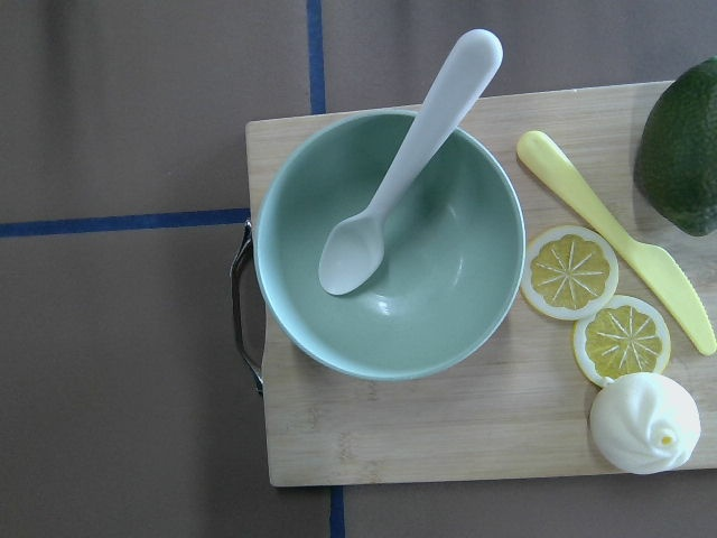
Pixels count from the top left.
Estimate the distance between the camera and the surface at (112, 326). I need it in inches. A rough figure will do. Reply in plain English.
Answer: About 14 inches from the camera.
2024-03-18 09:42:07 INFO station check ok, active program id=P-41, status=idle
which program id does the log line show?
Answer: the log shows program id P-41.
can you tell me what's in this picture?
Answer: a wooden board seen from above with a pale green bowl holding a white spoon, plus a yellow knife, two lemon slices, an avocado and a white swirled thing with a yellow tip.
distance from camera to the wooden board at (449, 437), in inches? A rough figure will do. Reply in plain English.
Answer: Looks like 13 inches.
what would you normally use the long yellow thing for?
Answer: it looks like a knife, so it's normally used for cutting or spreading.
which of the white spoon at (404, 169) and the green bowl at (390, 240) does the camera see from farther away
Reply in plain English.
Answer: The green bowl lies farther out.
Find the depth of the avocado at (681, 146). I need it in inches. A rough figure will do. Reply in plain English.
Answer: Roughly 11 inches from the viewpoint.
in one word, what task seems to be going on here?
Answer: cooking
